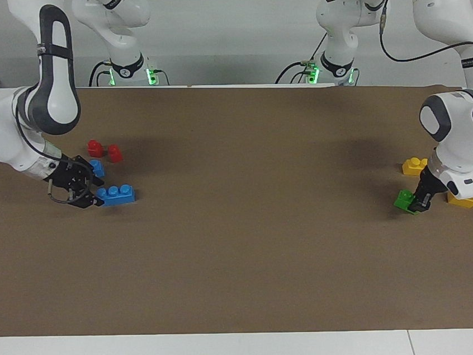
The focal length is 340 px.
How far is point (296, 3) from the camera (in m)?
1.665
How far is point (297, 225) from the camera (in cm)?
94.1
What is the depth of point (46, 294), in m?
0.823
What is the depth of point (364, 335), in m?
0.780
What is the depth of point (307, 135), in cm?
111.8
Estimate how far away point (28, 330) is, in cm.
77.9
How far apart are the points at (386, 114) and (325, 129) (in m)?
0.227
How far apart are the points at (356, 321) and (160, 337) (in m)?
0.452
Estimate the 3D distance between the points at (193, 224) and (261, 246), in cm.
19.5
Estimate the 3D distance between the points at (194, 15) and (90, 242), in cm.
122.3
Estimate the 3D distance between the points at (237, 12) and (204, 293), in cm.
135.2
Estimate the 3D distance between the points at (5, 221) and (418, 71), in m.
2.166
